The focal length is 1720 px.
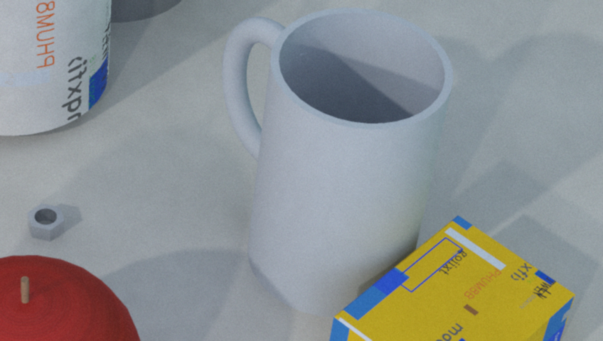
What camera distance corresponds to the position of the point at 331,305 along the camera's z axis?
65.2cm

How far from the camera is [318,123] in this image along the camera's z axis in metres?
0.591

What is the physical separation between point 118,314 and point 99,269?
96 mm

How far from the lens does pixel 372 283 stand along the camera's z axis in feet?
2.124

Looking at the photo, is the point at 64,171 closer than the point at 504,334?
No

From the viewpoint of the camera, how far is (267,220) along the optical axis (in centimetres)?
64.1

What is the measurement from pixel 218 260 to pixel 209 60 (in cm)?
11.8

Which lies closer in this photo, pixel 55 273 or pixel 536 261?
pixel 55 273

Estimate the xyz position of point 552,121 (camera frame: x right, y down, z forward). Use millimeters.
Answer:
(110, -22, 750)

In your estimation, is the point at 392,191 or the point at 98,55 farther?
the point at 98,55

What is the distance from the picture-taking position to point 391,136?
59.2 cm

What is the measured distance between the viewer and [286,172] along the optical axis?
61.6 centimetres

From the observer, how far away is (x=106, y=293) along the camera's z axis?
0.570 meters

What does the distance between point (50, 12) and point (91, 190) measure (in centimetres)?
7.6

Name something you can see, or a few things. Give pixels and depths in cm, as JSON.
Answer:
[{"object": "nut", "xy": [43, 215], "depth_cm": 67.4}]

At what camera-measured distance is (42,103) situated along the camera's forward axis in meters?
0.692

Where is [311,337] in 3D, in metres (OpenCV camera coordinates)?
(0.004, 0.063, 0.648)

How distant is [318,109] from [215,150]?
2.70 inches
